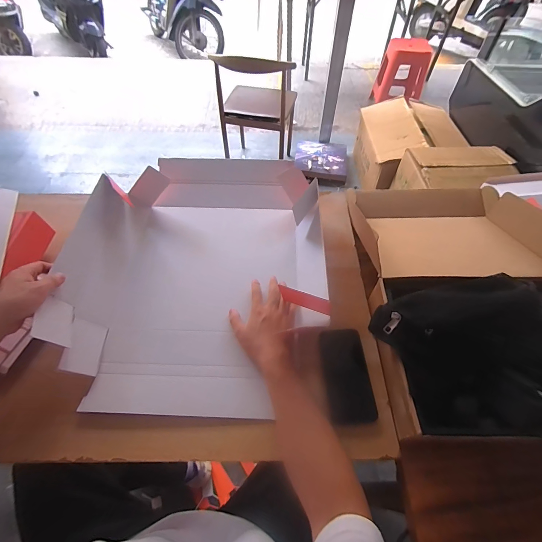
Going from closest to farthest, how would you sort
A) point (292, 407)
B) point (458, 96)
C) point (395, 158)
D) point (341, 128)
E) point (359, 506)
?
point (359, 506)
point (292, 407)
point (395, 158)
point (458, 96)
point (341, 128)

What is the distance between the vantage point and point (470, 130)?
66.83 inches

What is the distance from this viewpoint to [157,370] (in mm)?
538

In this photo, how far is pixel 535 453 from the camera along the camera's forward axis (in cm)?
45.8

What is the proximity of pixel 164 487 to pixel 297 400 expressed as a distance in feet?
2.90

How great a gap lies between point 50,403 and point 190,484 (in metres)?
0.71

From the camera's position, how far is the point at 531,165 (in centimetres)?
131.0

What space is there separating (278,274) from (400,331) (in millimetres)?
280

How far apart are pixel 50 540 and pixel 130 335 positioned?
1.604ft

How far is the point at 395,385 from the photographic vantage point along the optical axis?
46.9cm

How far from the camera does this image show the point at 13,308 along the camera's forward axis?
0.42 metres

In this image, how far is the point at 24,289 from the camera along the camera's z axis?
43.3 cm

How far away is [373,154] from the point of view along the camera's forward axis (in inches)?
63.71

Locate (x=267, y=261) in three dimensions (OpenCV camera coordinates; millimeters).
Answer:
(-8, -21, 668)

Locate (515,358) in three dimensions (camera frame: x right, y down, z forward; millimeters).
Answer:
(375, 134, 449)

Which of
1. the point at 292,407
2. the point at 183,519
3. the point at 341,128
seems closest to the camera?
the point at 292,407

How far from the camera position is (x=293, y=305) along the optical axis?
576mm

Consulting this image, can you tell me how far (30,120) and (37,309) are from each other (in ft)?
7.53

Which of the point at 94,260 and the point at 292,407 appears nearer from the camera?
the point at 292,407

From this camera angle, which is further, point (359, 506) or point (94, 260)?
point (94, 260)

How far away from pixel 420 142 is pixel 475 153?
267 millimetres

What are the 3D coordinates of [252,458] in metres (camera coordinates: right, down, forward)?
(-0.029, 0.282, 0.441)

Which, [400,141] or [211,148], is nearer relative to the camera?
[400,141]
